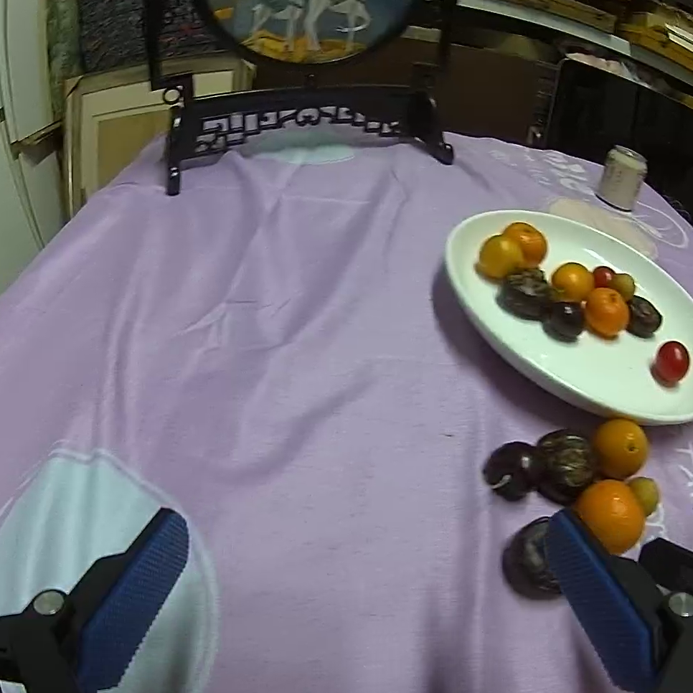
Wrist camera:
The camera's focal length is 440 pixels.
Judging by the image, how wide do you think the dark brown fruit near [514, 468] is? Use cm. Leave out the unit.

3.0

